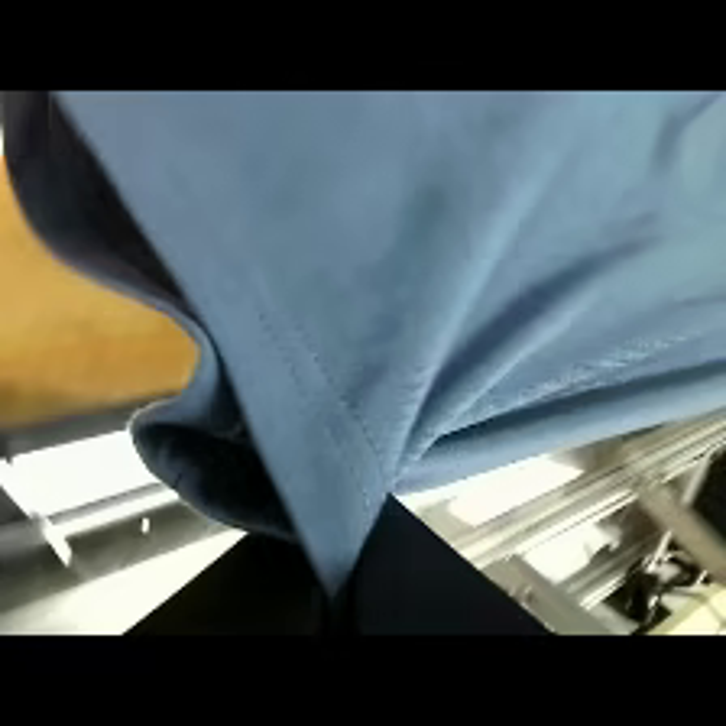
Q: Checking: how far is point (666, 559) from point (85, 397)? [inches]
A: 25.7 inches
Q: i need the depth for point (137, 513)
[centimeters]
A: 31.0 centimeters
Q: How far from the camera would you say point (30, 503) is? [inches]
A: 10.9 inches
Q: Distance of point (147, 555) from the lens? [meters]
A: 0.324 meters
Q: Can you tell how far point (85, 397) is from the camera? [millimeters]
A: 268 millimeters
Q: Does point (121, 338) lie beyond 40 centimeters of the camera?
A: no
